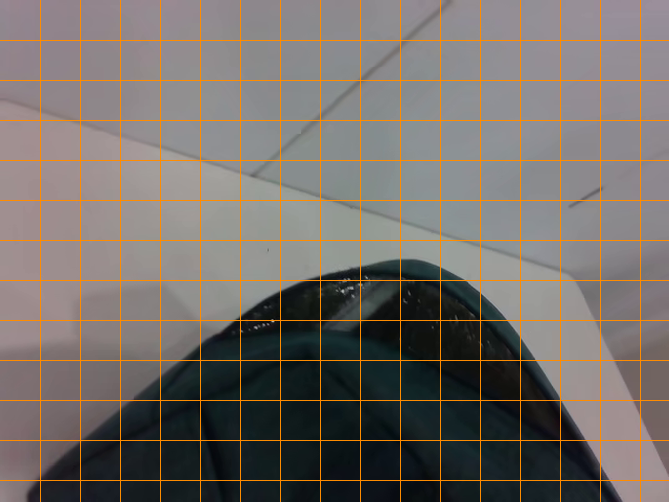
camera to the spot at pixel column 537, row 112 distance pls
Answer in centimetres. 53.1
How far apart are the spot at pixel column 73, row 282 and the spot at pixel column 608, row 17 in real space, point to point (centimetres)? 39.1
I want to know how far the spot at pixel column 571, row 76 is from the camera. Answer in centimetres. 49.8
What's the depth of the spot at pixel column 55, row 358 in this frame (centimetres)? 32.3
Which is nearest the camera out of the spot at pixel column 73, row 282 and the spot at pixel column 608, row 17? spot at pixel column 73, row 282
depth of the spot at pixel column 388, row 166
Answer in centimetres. 55.2
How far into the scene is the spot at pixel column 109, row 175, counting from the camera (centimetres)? 40.7
